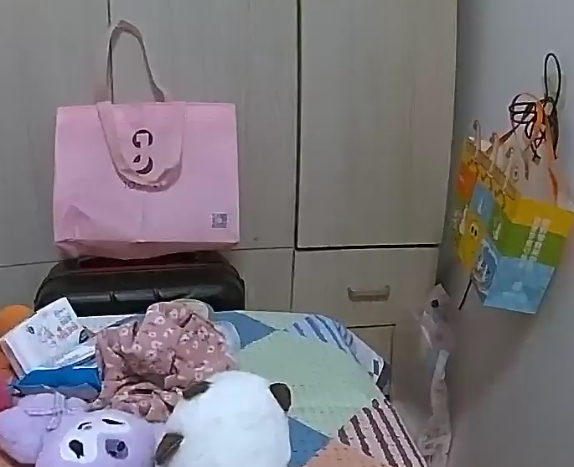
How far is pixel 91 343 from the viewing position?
48.9 centimetres

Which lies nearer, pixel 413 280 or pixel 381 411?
pixel 381 411

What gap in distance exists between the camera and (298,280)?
1.347 meters

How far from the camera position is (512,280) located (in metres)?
0.976

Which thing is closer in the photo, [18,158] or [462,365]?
[18,158]

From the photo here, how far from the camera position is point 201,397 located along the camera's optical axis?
31.6 centimetres

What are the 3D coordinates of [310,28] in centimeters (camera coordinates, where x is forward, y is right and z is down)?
(120.5, 5.8, -41.2)

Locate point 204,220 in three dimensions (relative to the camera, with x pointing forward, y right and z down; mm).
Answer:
(1076, -140, -22)

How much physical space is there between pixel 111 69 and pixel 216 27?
8.41 inches

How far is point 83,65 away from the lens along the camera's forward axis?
1098 millimetres

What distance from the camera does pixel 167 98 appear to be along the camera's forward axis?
1.154 m

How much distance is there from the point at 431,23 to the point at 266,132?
0.441 meters

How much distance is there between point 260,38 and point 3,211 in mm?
597

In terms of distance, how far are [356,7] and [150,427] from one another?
106.8 centimetres

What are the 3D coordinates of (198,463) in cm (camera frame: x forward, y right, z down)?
(29.7, -4.4, 11.5)

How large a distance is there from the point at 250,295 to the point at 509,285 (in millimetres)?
565

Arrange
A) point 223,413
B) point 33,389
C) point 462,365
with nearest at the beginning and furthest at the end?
1. point 223,413
2. point 33,389
3. point 462,365

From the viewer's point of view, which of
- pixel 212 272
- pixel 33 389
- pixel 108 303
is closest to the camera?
pixel 33 389

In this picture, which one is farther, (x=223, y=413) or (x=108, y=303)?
(x=108, y=303)

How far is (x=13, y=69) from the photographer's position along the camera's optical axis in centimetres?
105.9

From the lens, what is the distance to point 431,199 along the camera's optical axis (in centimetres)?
138.6

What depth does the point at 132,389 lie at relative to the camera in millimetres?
386

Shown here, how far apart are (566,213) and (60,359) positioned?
782 mm
